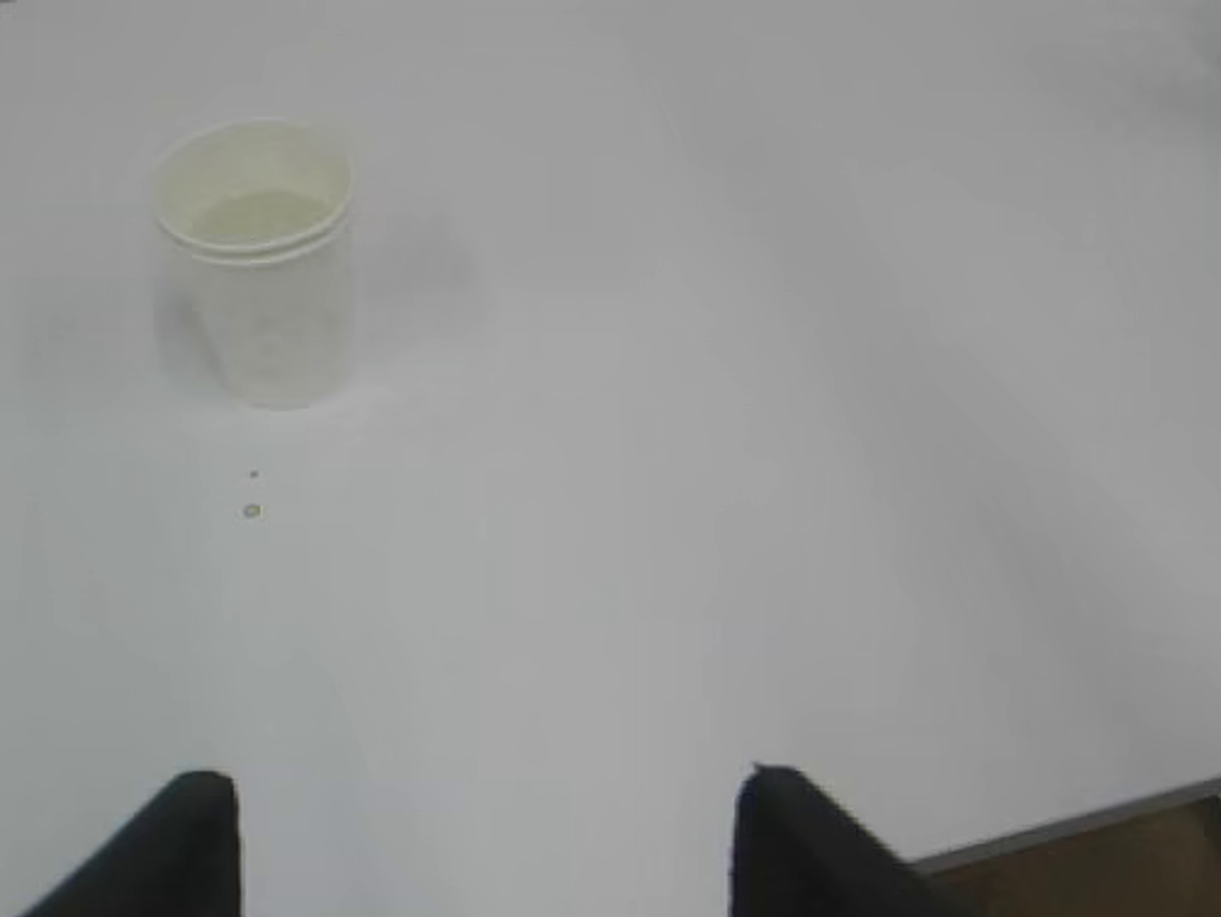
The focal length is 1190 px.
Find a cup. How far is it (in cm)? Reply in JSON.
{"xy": [251, 193], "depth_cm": 46.1}
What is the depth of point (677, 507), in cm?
43.7
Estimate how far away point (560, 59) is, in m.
0.613
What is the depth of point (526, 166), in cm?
56.3
